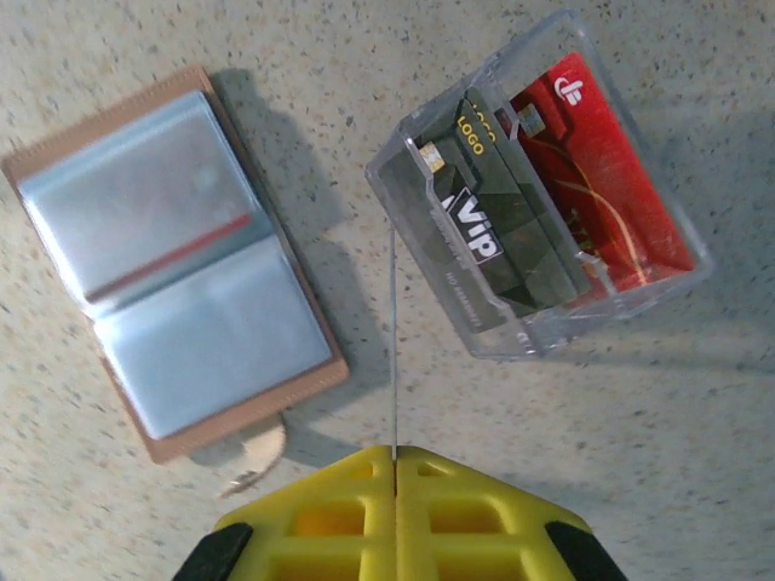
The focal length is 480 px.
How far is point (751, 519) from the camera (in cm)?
23.0
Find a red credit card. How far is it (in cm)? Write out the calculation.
Position in the image: (577, 145)
Endpoints: (539, 77), (651, 281)
Apparent size = sqrt((651 - 539)**2 + (281 - 77)**2) = 233 px
True size ~ 8.3 cm
Distance from the camera = focal length * true size / apparent size = 480 * 8.3 / 233 = 17.1 cm
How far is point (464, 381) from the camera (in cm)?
22.7
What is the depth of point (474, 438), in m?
0.23
